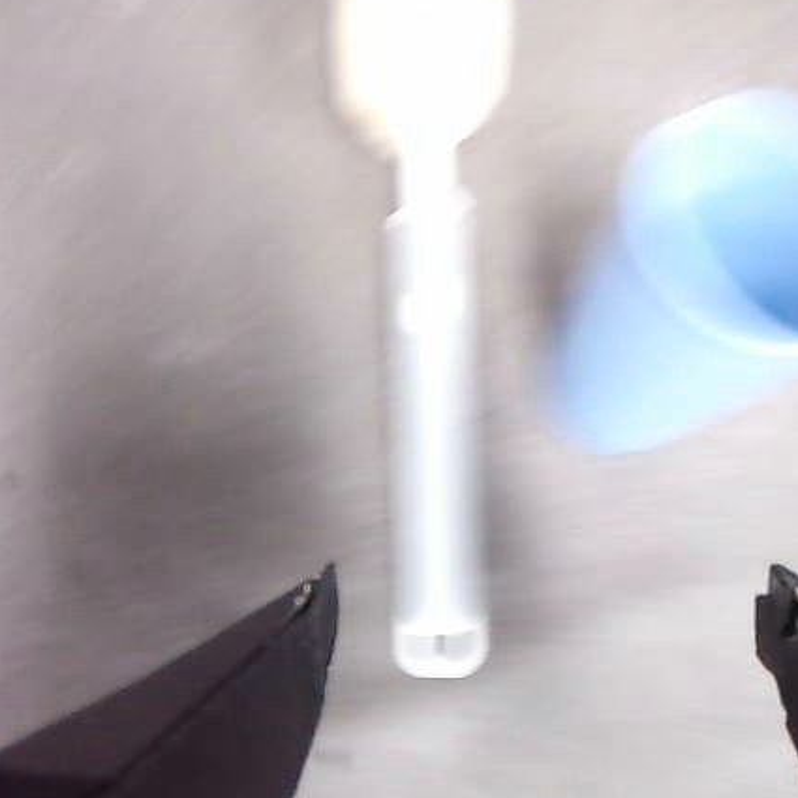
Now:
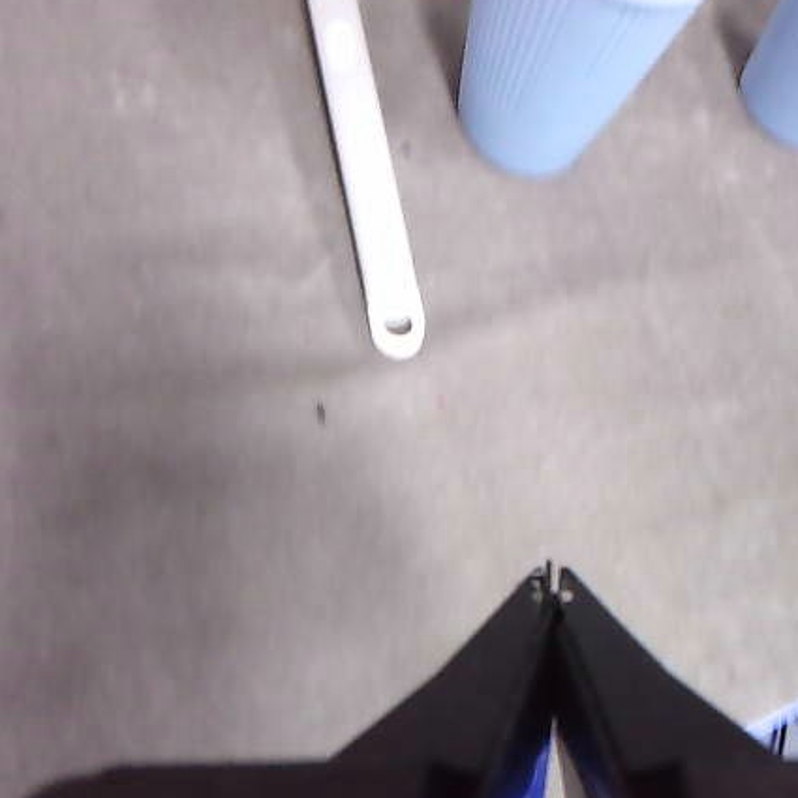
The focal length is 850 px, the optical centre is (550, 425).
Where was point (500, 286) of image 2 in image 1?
[572, 589]
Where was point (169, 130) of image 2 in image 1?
[228, 384]
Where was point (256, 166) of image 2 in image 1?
[318, 431]
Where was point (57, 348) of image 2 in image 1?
[51, 660]
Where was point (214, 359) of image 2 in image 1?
hidden
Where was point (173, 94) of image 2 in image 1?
[239, 341]
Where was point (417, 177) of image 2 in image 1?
[494, 450]
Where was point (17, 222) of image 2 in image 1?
[34, 493]
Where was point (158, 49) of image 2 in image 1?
[230, 287]
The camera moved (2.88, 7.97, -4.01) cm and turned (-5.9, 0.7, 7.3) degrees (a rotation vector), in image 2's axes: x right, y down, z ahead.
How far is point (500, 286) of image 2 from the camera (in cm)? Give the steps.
In image 1: (572, 589)
Lens distortion: small
Corrected for the turn = (572, 589) rotated by (5.9, -0.7, -7.3) degrees = (576, 496)
Shift in y = 496 - 286 = 210 px
Pixels from centre = 496 - 425 = 71 px
Depth = (focal length * move down - pixels from centre * move ahead) / shift = (850 * 7.97 - 71 * (-4.01)) / 210 = (6774.5 - (-284.71)) / 210 = 7059.21 / 210 = 33.6 cm
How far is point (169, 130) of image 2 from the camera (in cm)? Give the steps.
In image 1: (228, 384)
Lens distortion: small
Corrected for the turn = (228, 384) rotated by (5.9, -0.7, -7.3) degrees = (205, 338)
Shift in y = 338 - 130 = 208 px
Pixels from centre = 338 - 425 = -87 px
Depth = (focal length * move down - pixels from centre * move ahead) / shift = (850 * 7.97 - (-87) * (-4.01)) / 208 = (6774.5 - 348.87) / 208 = 6425.63 / 208 = 30.9 cm
